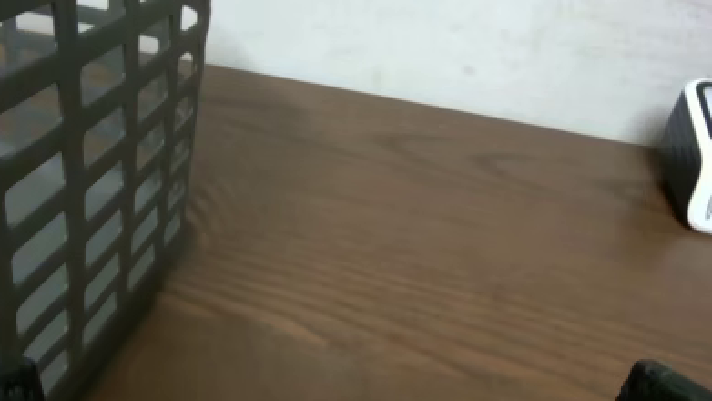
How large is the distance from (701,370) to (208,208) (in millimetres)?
320

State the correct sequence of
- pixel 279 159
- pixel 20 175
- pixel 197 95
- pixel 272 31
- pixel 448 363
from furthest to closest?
pixel 272 31 > pixel 279 159 > pixel 448 363 > pixel 197 95 > pixel 20 175

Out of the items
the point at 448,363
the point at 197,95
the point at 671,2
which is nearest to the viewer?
the point at 197,95

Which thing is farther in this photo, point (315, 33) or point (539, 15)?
point (315, 33)

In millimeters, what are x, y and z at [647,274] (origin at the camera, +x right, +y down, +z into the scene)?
(201, 51, 420)

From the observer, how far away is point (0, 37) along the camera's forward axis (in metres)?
0.14

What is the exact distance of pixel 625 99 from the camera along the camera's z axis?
1.910 ft

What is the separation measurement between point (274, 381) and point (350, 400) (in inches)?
1.54

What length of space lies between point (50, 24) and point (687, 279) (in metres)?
0.42

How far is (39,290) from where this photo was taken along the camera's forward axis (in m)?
0.21

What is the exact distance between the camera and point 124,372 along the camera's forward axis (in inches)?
11.29

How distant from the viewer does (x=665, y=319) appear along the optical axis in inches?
15.05

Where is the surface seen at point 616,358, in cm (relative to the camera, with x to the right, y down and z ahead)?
(14.9, 9.0, 34.8)

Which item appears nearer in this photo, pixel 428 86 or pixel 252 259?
pixel 252 259

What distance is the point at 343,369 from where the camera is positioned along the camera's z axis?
0.31 m

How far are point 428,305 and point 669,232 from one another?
0.755 feet

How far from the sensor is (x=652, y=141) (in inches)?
23.56

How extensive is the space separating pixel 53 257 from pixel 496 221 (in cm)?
32.8

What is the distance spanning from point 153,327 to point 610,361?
0.839 feet

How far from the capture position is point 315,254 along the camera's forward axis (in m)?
0.39

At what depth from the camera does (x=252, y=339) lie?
31.7cm

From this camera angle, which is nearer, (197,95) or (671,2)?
(197,95)

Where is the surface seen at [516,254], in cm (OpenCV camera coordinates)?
(11.0, 3.7, 41.7)
